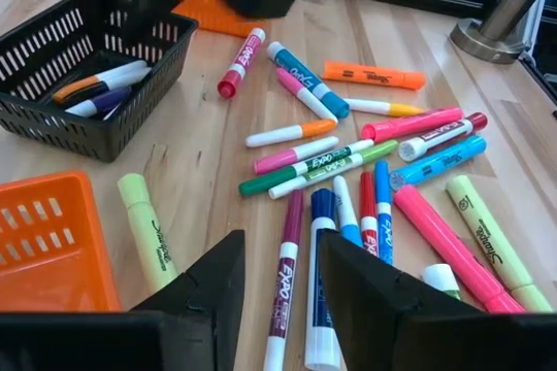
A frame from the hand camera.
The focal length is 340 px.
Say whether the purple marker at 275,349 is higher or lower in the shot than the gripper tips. Lower
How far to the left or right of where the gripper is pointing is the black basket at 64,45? Left: 6.9 inches
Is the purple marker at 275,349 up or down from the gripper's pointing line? Down
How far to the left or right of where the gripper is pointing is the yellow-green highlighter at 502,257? Right: 6.5 inches
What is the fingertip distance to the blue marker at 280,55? Approx. 11.6 inches
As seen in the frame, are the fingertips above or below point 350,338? Above
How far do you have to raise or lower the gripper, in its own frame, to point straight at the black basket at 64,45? Up: 2.9 inches
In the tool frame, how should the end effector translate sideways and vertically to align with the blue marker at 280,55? Right: 0.7 inches, up: 2.7 inches
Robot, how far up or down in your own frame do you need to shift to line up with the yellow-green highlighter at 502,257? Down: 2.7 inches
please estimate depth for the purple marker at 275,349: Approx. 7.0 inches
